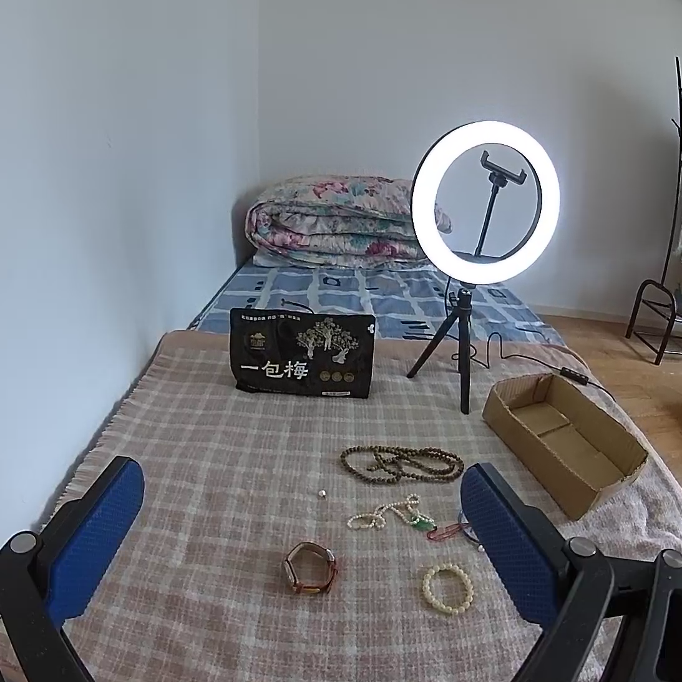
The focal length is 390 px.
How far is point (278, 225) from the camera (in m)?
1.33
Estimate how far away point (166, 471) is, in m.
0.48
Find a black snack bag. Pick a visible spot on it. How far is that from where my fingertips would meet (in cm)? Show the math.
Where the fingertips would meet: pixel (297, 453), depth ~ 13.1 cm
Black snack bag: pixel (281, 352), depth ~ 62.9 cm
Ahead = object depth - fingertip depth = 62.9 - 13.1 = 49.8 cm
Right of the fingertips ~ -2.6 cm
Down from the fingertips ~ -3.7 cm
Total distance = sqrt(ahead**2 + right**2 + down**2) = sqrt(49.8**2 + (-2.6)**2 + (-3.7)**2) = 50.0 cm
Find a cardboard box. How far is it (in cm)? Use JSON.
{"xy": [583, 456], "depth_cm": 46.8}
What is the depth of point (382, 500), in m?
0.45
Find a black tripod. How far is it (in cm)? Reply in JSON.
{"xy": [500, 177], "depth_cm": 45.3}
